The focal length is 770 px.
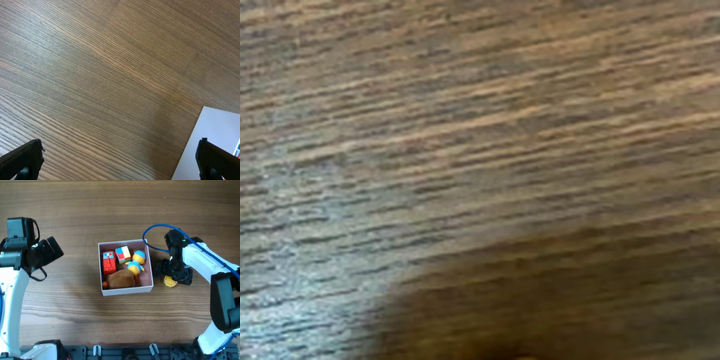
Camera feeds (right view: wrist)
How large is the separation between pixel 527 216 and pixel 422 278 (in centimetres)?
1.3

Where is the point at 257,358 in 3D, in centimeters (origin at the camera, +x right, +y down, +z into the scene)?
(-2.6, 2.0, 8.7)

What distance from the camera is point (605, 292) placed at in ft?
0.272

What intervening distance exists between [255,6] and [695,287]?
0.053 meters

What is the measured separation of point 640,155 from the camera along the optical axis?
2.93 inches

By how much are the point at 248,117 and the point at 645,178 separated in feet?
0.127

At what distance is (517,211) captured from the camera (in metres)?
0.077

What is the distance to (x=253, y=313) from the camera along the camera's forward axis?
0.084 metres

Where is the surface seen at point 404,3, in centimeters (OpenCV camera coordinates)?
(-0.7, -1.5, 6.7)

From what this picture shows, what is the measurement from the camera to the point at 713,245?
0.080 m

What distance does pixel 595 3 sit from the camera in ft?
0.219

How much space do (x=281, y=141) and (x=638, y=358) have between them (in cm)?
4.6

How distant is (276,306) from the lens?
3.28 inches

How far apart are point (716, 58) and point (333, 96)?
3.5cm

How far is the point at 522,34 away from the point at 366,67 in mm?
14

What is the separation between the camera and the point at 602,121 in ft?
0.238

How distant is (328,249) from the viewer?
79 mm

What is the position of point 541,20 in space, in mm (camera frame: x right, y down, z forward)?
(5, -14, 68)
